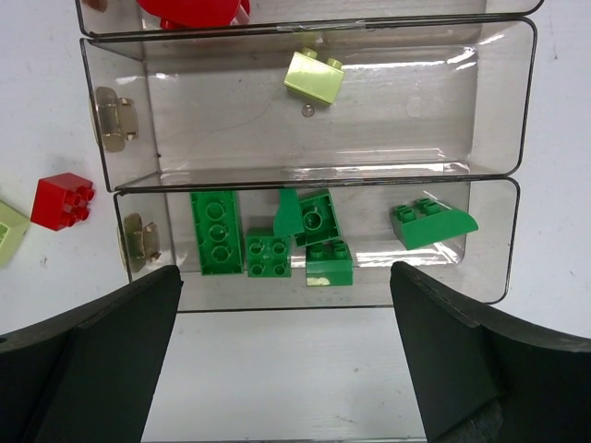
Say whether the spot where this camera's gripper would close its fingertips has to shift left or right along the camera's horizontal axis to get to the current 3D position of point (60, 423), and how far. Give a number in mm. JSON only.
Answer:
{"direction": "left", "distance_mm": 44}

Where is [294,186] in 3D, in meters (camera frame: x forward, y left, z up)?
(0.204, 0.002, 0.021)

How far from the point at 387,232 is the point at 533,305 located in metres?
0.134

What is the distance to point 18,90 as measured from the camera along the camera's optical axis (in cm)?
24.9

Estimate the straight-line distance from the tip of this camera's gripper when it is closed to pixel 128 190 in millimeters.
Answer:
114

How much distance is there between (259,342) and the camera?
30.0cm

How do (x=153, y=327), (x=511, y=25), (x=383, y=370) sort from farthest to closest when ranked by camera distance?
(x=383, y=370) > (x=511, y=25) > (x=153, y=327)

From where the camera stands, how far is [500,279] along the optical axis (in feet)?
0.725

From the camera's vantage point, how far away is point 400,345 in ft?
0.976

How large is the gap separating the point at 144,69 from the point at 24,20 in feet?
0.271

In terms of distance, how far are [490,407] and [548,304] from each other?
0.265 metres

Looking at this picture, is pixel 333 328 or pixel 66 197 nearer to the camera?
pixel 66 197

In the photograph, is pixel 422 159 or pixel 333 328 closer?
pixel 422 159

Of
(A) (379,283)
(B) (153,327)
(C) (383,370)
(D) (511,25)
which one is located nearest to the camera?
(B) (153,327)

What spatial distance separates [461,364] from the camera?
0.279ft

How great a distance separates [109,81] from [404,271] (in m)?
0.188

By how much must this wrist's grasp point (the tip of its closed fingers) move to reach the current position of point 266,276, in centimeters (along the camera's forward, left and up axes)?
(11.0, 1.7, -1.8)

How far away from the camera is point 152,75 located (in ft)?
0.797

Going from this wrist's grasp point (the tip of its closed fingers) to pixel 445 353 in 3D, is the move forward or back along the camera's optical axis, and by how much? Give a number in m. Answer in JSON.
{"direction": "back", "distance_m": 0.055}

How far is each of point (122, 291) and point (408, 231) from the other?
0.176 meters

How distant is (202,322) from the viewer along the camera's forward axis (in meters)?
0.297

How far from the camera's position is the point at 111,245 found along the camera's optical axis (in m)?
0.279

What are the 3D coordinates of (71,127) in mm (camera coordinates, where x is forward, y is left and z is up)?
(256, 160, 68)

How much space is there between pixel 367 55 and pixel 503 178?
115 mm

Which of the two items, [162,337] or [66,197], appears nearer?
[162,337]

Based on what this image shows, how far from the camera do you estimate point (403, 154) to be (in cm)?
25.4

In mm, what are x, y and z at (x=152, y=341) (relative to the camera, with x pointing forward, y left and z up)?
(120, 48, -39)
